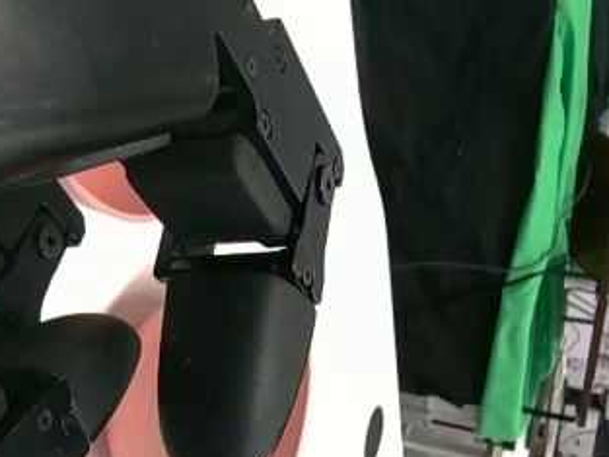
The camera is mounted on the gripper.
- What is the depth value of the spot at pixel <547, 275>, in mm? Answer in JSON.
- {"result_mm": 1082}
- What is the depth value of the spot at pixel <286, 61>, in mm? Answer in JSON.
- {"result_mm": 130}
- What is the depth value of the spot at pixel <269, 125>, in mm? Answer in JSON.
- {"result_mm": 122}
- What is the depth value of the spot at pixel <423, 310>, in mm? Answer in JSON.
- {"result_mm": 1092}
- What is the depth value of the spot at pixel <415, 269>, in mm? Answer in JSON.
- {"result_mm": 1058}
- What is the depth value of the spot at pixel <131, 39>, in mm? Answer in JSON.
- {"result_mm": 87}
